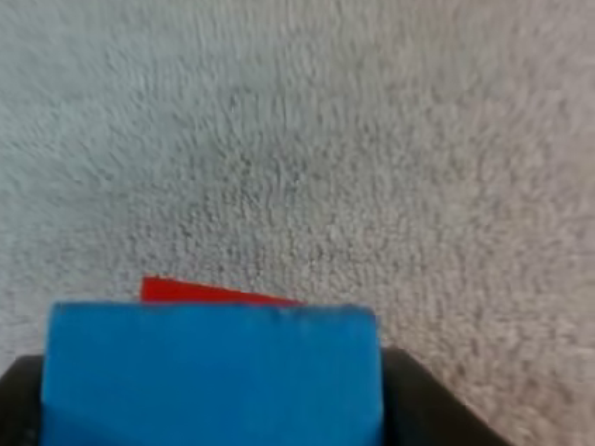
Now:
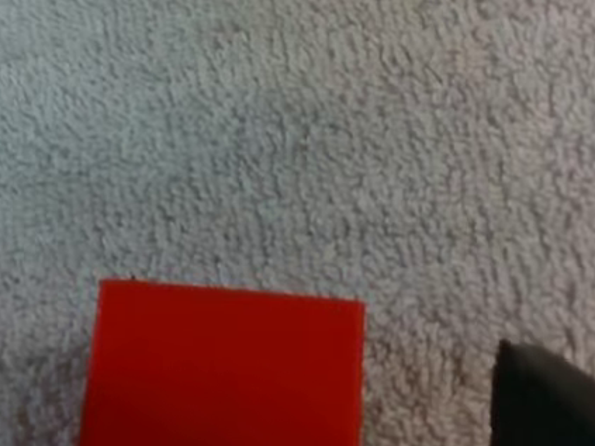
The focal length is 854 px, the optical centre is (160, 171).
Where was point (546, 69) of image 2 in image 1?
[478, 146]
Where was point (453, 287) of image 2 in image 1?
[393, 303]
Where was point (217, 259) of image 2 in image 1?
[221, 268]
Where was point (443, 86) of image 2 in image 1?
[401, 152]
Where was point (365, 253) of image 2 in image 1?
[331, 273]
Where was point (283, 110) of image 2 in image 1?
[279, 159]
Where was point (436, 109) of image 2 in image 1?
[394, 169]
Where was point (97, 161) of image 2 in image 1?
[135, 185]
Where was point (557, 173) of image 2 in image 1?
[478, 225]
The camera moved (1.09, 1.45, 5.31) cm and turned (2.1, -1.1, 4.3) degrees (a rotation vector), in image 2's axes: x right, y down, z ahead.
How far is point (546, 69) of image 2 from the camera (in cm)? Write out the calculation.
In image 1: (478, 146)
Lens distortion: small
Corrected for the turn = (478, 146) rotated by (-2.1, 1.1, -4.3) degrees = (495, 153)
Parallax in y = 153 - 69 = 84 px
Pixels from centre = 153 - 171 = -18 px
Depth = (focal length * move down - pixels from centre * move ahead) / parallax = (854 * 1.45 - (-18) * 5.31) / 84 = (1238.3 - (-95.58)) / 84 = 1333.88 / 84 = 15.9 cm
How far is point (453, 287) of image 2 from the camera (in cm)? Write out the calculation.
In image 1: (393, 303)
Lens distortion: small
Corrected for the turn = (393, 303) rotated by (-2.1, 1.1, -4.3) degrees = (423, 317)
Parallax in x = 423 - 453 = -30 px
Pixels from centre = 423 - 160 = 263 px
Depth = (focal length * move right - pixels from centre * move ahead) / parallax = (854 * 1.09 - 263 * 5.31) / (-30) = (930.86 - 1396.53) / (-30) = -465.67 / (-30) = 15.5 cm
